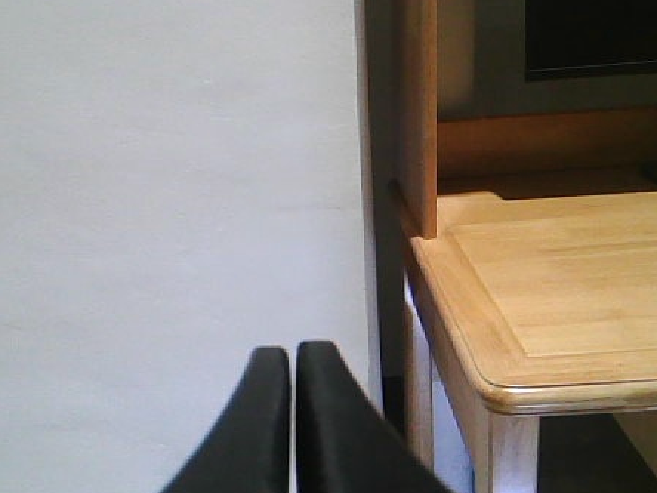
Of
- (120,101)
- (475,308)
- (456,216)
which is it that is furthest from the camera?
(456,216)

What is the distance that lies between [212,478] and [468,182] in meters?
0.944

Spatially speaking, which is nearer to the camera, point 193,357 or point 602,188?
point 193,357

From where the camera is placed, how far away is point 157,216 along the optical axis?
0.798m

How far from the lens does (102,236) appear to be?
80.4cm

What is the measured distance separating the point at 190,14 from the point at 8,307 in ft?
1.302

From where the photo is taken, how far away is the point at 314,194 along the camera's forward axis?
0.672 meters

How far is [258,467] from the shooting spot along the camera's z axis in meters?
0.084

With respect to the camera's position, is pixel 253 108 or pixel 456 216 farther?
pixel 456 216

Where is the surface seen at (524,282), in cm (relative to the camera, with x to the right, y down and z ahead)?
(18.2, 3.3, 69.9)

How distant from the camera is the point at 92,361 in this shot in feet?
2.836

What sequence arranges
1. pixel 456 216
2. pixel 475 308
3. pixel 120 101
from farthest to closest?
pixel 456 216 → pixel 120 101 → pixel 475 308

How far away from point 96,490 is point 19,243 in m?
0.277

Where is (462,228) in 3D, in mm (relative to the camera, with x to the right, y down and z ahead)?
(151, -20, 840)

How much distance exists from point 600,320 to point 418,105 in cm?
24.4

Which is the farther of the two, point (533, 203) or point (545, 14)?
point (533, 203)

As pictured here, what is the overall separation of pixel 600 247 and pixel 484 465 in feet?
0.929

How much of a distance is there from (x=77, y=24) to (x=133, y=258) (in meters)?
0.258

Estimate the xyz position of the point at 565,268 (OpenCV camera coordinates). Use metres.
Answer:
(0.227, 0.021, 0.722)

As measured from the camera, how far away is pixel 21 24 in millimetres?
710

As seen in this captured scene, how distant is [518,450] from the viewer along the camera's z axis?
57.9 cm

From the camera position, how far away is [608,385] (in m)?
0.542

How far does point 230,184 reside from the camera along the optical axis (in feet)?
2.580
